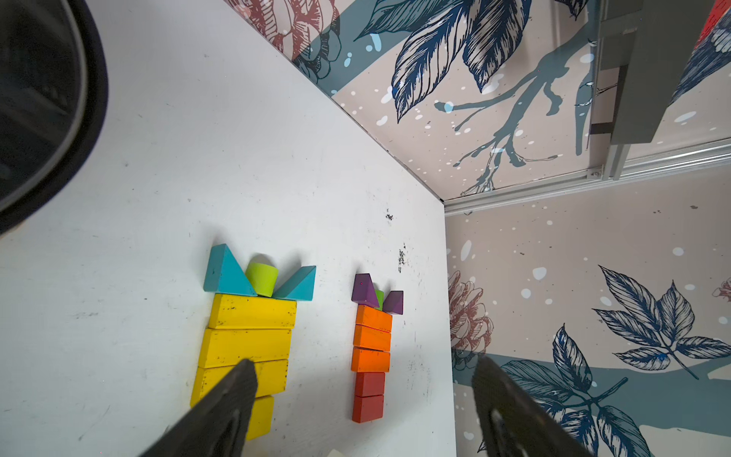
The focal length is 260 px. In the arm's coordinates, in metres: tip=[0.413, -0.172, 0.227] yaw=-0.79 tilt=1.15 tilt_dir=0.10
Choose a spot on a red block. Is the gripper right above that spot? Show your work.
Red block: at (366, 405)
Where the gripper would land: (157, 338)
Error right in the image ≈ 0.277 m
Error up in the image ≈ -0.104 m
Image right, in the arm's axes = (cos(yaw), sin(yaw)) = (cos(-0.79), sin(-0.79)) = (0.704, -0.710)
Image up, in the arm's axes = (-sin(yaw), cos(yaw)) = (0.710, 0.704)
Move = error right * image right + error up * image up = 0.277 * (0.704, -0.710) + (-0.104) * (0.710, 0.704) = (0.121, -0.270) m
Target = tip + move = (0.413, -0.172) + (0.121, -0.270) = (0.534, -0.442) m
Distance to move = sqrt(0.121^2 + (-0.270)^2) = 0.296 m
Lined up (within 0.02 m)? 0.296 >= 0.02, so no
